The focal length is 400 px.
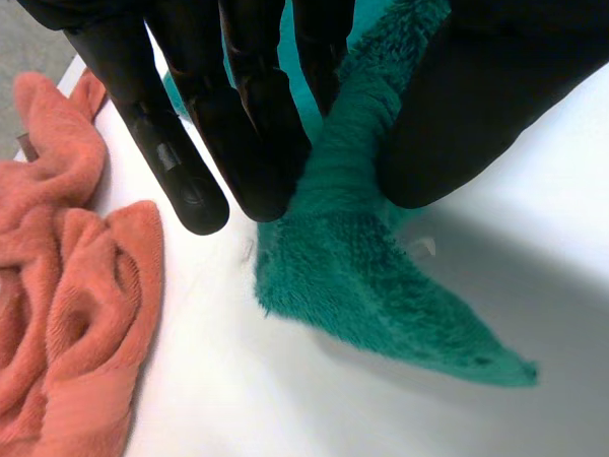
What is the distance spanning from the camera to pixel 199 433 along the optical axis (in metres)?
0.222

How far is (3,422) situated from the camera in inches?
10.92

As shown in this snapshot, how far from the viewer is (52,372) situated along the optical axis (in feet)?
0.806

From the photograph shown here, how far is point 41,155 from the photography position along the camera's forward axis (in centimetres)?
43.7

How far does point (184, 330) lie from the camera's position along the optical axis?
0.832ft

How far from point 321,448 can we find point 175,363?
109mm

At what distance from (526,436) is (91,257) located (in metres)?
0.264

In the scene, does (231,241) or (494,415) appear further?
(231,241)

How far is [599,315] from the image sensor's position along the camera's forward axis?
6.04 inches

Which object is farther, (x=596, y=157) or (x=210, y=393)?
(x=210, y=393)

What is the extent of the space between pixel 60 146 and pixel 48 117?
0.200 ft

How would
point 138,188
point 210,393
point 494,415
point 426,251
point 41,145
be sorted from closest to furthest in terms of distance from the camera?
point 494,415 < point 426,251 < point 210,393 < point 138,188 < point 41,145

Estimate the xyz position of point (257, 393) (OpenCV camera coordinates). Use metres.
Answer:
(-0.025, 0.088, 0.213)

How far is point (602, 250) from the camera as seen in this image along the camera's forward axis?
15.9 cm

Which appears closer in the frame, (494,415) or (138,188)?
(494,415)

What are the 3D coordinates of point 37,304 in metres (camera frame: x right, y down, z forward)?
(-0.186, 0.053, 0.277)

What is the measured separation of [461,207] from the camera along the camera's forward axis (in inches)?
7.39

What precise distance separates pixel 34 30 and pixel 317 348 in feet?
2.160

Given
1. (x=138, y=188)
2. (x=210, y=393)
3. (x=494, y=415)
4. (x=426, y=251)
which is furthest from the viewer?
(x=138, y=188)

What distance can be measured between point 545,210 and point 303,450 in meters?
0.157

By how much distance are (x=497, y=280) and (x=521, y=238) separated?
22 mm

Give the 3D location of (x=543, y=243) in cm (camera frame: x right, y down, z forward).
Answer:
(10.2, 0.6, 16.9)

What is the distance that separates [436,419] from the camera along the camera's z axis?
16.8 cm
